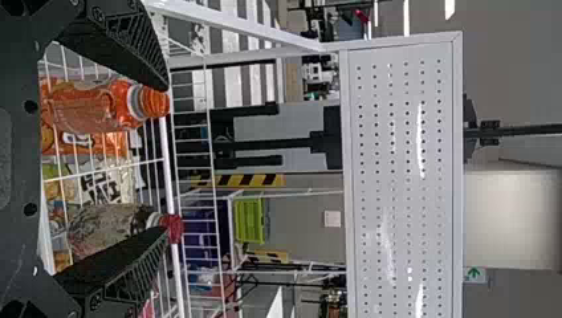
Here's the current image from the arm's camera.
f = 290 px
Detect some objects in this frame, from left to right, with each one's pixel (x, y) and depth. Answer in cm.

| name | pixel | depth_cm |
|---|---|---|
| orange plastic bottle | [110, 105] | 31.2 |
| green plastic crate | [248, 213] | 199.2 |
| white perforated metal panel | [400, 118] | 47.1 |
| green exit sign | [471, 274] | 280.9 |

